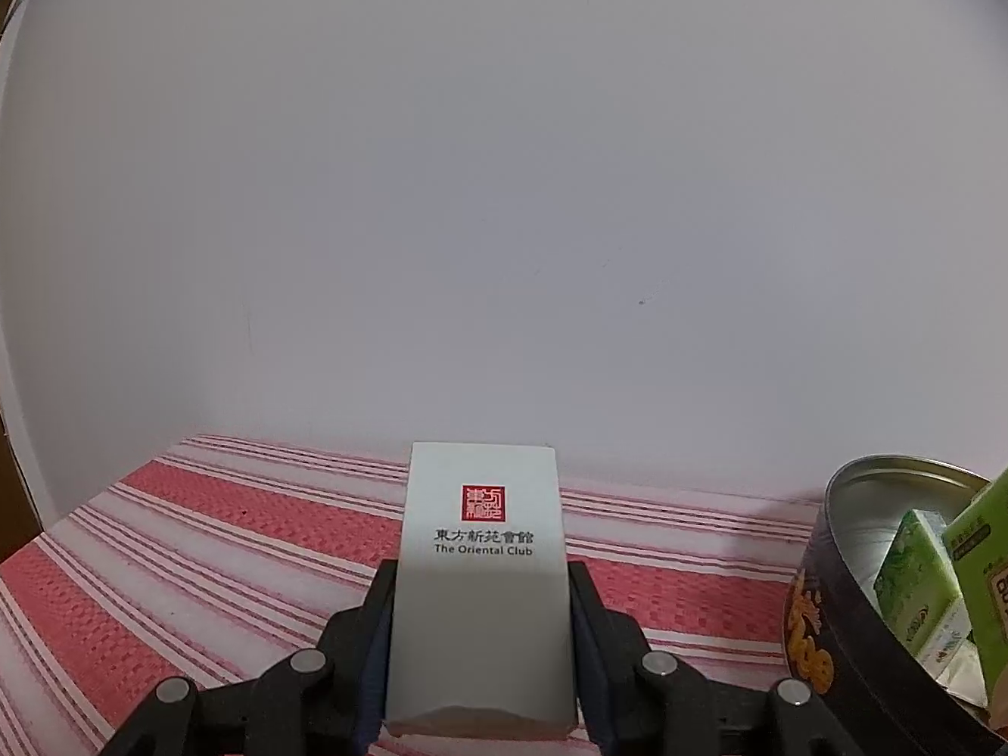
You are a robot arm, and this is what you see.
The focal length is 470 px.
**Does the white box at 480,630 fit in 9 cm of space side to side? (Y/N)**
Y

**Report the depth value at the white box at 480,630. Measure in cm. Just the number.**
9.2

